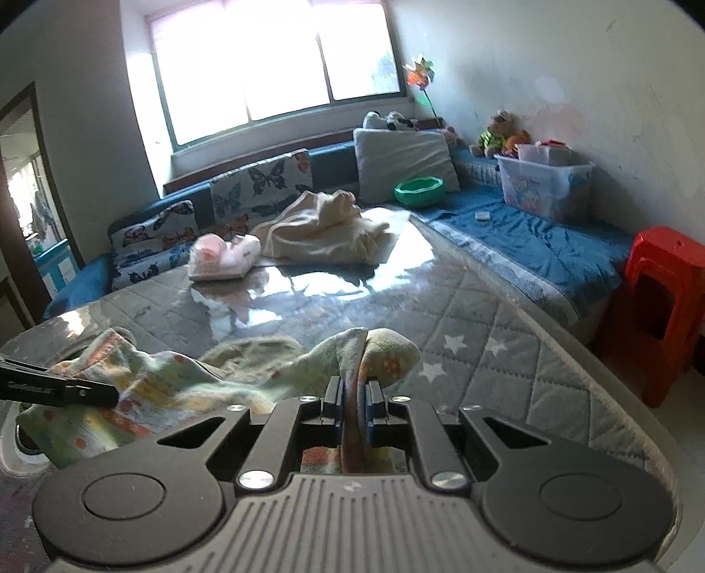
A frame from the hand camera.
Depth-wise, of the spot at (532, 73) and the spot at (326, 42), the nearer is the spot at (532, 73).
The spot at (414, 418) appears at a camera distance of 0.08 metres.
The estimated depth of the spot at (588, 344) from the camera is 0.91 metres.
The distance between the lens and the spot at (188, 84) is 2.03 metres.
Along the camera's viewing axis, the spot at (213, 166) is 2.00 metres out.
